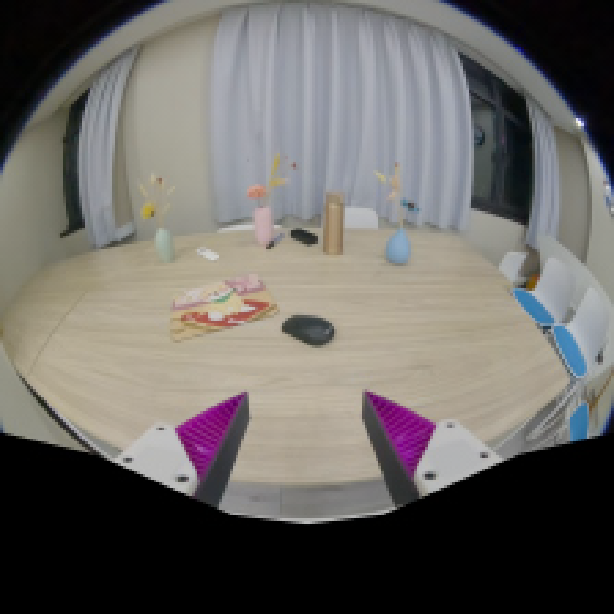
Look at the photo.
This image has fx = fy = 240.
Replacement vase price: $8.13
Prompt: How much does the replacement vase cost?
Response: The replacement vase costs $8.13.

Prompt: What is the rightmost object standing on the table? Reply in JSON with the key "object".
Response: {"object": "blue vase with flowers"}

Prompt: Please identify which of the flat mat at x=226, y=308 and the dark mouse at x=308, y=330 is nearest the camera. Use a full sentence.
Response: Looking at the flat mat at x=226, y=308 and the dark mouse at x=308, y=330, the camera sits closer to the dark mouse.

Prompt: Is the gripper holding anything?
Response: No, it's empty.

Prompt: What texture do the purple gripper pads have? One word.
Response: Ridged

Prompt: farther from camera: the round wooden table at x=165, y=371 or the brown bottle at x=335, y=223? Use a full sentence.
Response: Of the round wooden table at x=165, y=371 and the brown bottle at x=335, y=223, the one farther from the camera is the brown bottle.

